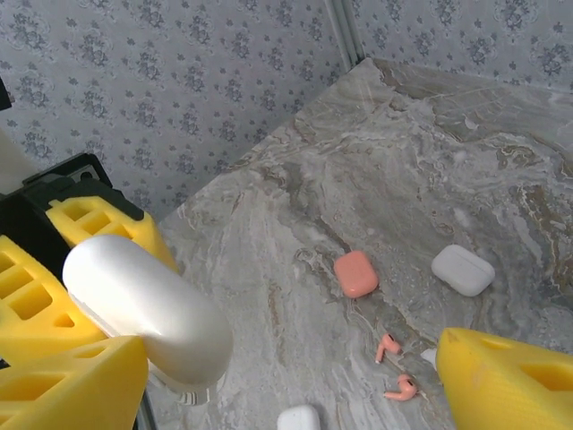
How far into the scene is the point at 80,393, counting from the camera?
6.6 centimeters
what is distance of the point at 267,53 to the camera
73.4 centimeters
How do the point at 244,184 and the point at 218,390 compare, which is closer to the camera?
the point at 218,390
